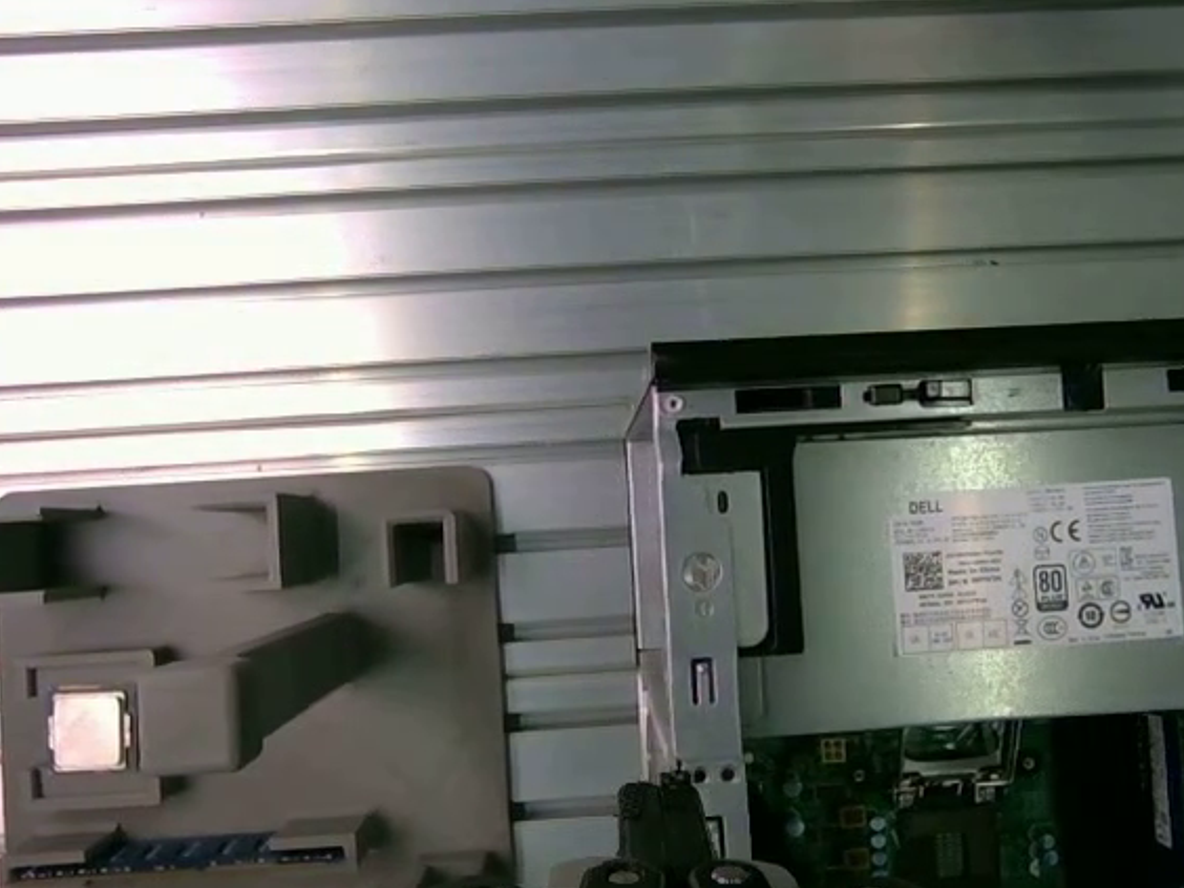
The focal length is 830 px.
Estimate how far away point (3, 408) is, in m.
0.371
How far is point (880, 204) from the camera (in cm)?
38.3
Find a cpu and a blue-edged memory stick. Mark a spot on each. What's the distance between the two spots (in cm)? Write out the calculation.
Cpu: at (85, 727), depth ≈ 34.7 cm
Blue-edged memory stick: at (192, 855), depth ≈ 34.3 cm
Gap across the image ≈ 7.0 cm
Depth gap = 34.7 − 34.3 = 0.4 cm
Distance = √(gap across the image² + depth gap²) = √(7.0² + 0.4²) = 7.0 cm
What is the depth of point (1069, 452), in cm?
21.8
